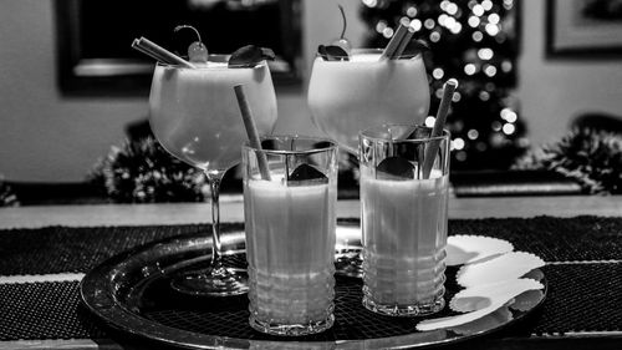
- depth reading for the cocktail glass with stem at [209, 140] (centimetres): 117.3
- pixel [423, 160] z distance from camera (centimetres): 106.1
- depth to pixel [595, 173] (centimetres): 168.9
- Euclidean the cocktail glass with stem at [209, 140]–the round metal serving tray at [227, 320] (centimetres): 18.9
- measured distance pixel [423, 160] to pixel [595, 173] (centimetres): 68.9
- the round metal serving tray at [227, 320] camera distance (centimetres): 106.4
